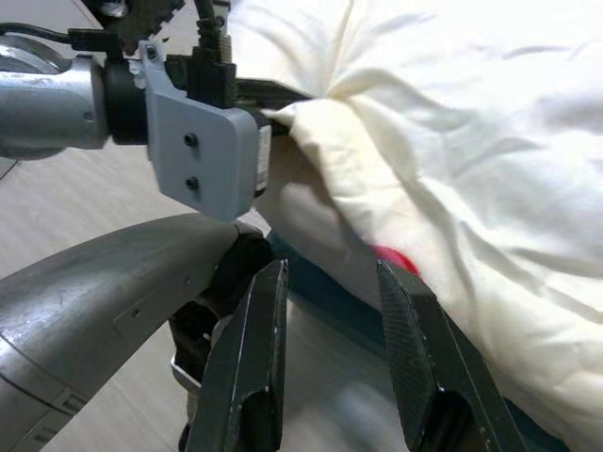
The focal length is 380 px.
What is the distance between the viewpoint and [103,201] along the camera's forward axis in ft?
3.26

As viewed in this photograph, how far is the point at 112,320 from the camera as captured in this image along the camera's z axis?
24.8cm

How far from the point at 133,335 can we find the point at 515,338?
234 mm

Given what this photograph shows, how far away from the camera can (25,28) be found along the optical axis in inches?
7.87

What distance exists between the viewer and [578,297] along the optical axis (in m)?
0.17

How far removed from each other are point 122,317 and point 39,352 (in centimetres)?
5.0

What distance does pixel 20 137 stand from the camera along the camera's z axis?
19.1 centimetres

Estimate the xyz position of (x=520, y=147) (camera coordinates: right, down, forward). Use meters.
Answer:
(0.102, -0.037, 0.181)

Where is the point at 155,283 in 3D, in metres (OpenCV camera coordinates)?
(-0.104, 0.041, 0.273)

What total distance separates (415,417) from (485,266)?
13.2 cm

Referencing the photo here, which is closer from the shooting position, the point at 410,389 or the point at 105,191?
the point at 410,389

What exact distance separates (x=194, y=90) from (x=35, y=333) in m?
0.17

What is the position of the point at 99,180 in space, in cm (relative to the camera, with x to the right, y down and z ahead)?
(-54.4, -12.1, 103.3)

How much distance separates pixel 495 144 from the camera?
0.615ft

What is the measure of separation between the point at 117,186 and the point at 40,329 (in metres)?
0.87

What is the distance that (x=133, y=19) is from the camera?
224mm

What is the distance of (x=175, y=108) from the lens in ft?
0.52

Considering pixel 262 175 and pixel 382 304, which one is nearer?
pixel 382 304

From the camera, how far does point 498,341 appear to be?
18.8cm

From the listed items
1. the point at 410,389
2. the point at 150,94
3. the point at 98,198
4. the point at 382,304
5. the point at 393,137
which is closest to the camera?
the point at 410,389

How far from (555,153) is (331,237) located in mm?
127

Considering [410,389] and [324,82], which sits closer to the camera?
[410,389]

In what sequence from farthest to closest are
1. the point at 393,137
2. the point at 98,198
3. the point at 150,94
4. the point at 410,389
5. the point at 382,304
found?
the point at 98,198, the point at 393,137, the point at 150,94, the point at 382,304, the point at 410,389
